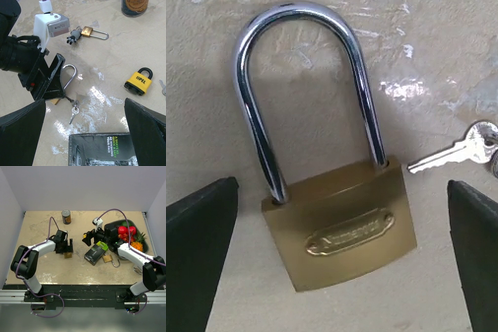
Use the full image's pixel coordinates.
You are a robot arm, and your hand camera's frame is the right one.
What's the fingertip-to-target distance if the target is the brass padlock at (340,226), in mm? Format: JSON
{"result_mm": 16}
